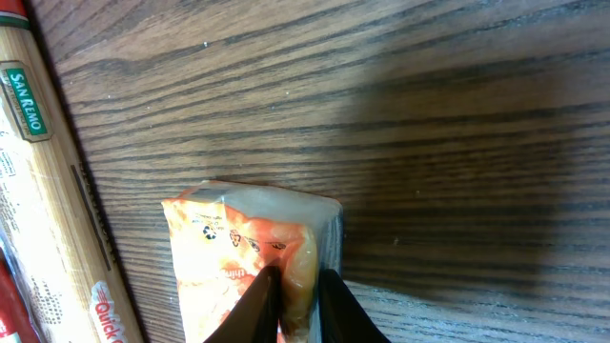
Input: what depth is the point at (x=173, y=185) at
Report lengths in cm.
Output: ~12.5 cm
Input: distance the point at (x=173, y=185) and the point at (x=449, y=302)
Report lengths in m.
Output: ~0.106 m
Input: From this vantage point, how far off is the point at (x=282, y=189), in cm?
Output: ~10.2 cm
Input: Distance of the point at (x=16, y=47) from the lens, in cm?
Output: ~12.6 cm
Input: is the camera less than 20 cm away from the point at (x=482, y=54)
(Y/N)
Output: Y
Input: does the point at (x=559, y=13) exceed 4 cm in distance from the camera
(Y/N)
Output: Y
